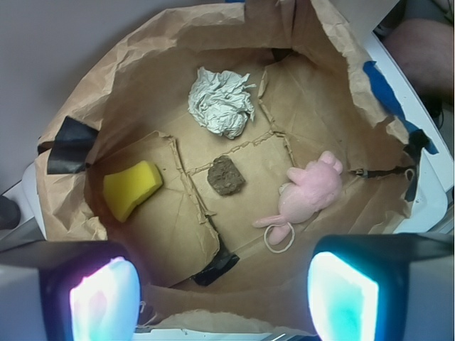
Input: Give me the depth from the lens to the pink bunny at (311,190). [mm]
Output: Somewhere near 204 millimetres.
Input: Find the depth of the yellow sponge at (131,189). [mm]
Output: Its depth is about 218 millimetres.
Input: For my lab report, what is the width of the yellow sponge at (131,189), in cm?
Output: Somewhere near 3.7 centimetres.
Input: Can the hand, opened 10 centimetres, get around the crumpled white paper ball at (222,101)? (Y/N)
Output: Y
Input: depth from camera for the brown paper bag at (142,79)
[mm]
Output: It's about 213 millimetres away.
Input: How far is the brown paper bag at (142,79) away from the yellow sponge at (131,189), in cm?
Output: Roughly 10.2 centimetres in a straight line.
